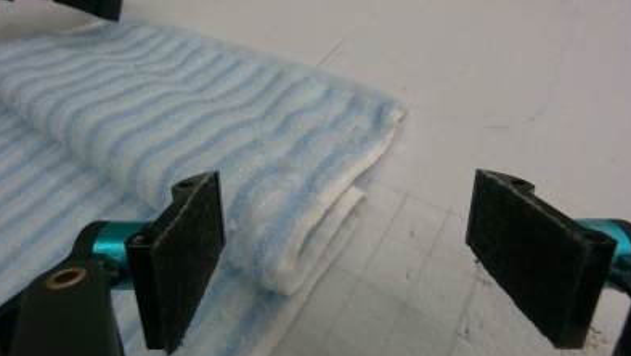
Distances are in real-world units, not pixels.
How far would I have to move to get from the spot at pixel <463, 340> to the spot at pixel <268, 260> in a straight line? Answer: Best guess: 74 millimetres.
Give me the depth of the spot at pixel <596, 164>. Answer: The depth is 166 millimetres.
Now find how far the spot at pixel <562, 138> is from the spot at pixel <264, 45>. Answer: I'd say 194 millimetres.
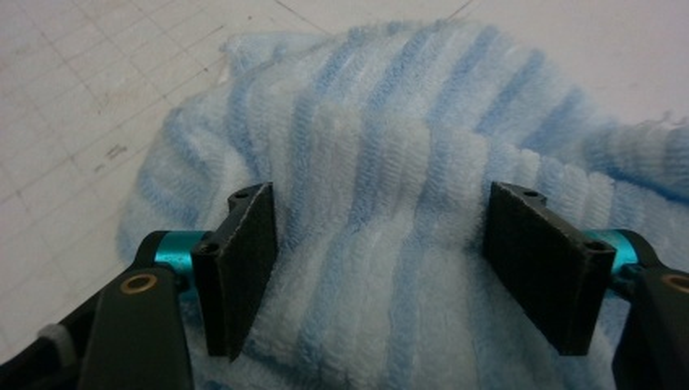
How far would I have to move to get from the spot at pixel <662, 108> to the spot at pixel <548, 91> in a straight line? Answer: Best guess: 46 millimetres.
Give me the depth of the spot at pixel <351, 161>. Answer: The depth is 113 millimetres.
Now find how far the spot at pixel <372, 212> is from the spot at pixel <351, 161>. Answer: I'd say 18 millimetres.
